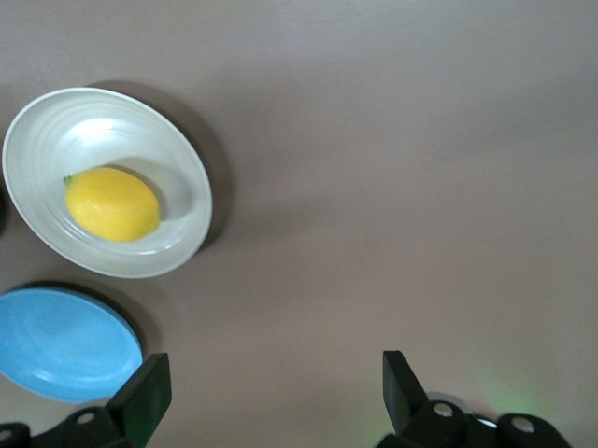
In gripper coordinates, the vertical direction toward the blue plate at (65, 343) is down.
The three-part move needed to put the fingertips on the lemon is 15 cm to the left, 6 cm up and 16 cm forward.
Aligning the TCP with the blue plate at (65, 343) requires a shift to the left.
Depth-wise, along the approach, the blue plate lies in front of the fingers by 30 cm.
